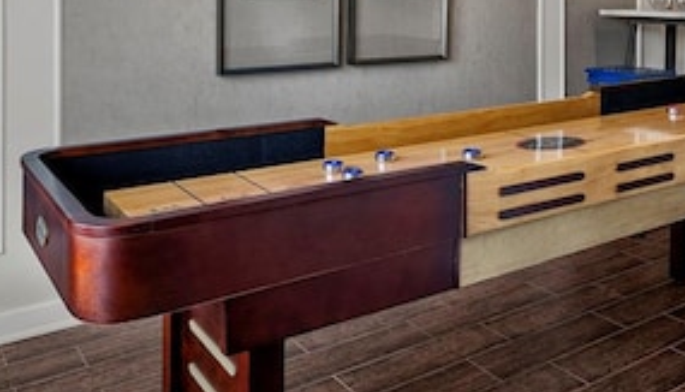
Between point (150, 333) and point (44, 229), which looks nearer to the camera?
point (44, 229)

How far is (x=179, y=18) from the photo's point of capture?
3.03 meters

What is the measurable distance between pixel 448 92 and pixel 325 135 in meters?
1.94

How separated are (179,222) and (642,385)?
1730 mm

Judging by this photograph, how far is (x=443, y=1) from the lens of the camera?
378 cm

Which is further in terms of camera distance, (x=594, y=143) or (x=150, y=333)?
(x=150, y=333)

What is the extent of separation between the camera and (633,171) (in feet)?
6.71

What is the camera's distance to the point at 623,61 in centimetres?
459

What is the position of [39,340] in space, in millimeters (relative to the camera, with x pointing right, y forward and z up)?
(-1063, 2914, -497)

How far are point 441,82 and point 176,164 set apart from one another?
2234mm

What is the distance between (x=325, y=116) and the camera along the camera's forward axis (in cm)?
352

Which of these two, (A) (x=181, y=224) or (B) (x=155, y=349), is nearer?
(A) (x=181, y=224)

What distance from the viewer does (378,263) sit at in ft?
5.33

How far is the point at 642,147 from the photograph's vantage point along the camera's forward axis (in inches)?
81.9

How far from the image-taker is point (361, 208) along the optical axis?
5.14 ft

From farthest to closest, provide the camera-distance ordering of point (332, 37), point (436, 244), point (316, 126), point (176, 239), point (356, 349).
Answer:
point (332, 37) → point (356, 349) → point (316, 126) → point (436, 244) → point (176, 239)

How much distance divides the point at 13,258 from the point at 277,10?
138 centimetres

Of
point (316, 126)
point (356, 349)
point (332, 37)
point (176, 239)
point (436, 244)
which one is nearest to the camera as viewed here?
point (176, 239)

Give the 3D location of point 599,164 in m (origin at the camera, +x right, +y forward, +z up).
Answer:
(0.63, 1.96, 0.08)

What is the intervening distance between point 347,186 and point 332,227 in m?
0.08

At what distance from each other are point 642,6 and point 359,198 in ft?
12.4

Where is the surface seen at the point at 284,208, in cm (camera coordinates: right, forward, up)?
(-10, 146, -2)

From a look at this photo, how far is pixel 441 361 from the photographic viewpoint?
269 cm
